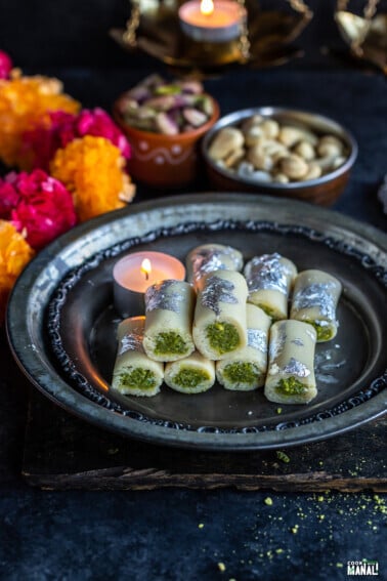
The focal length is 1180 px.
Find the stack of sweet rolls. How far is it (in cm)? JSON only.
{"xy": [230, 328], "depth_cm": 57.4}
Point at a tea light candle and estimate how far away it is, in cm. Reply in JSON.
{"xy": [141, 279], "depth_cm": 62.7}
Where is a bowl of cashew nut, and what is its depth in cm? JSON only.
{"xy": [280, 154], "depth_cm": 72.0}
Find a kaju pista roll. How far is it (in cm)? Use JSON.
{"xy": [248, 357], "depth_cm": 58.0}
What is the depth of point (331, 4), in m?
0.831
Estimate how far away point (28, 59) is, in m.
0.874
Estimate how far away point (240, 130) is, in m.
0.741
